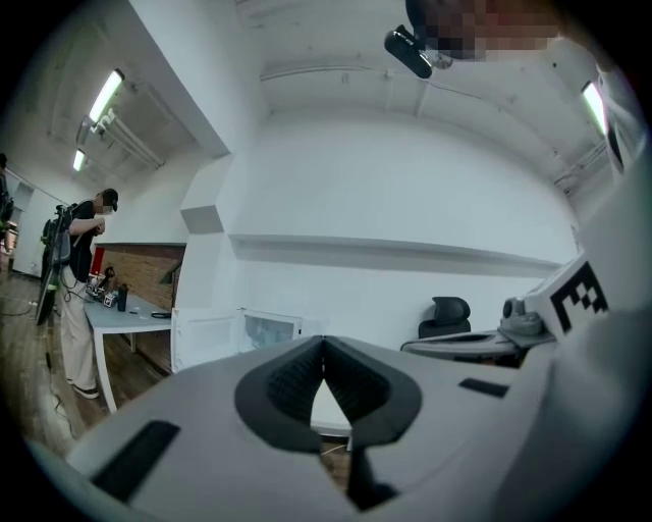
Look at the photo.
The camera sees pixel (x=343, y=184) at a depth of 1.002m.
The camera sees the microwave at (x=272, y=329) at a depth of 0.752m.
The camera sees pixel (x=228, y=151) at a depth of 0.970m.
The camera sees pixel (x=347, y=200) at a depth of 0.969m.
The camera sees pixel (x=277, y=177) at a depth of 1.074m.
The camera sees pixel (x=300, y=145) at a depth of 1.147m.
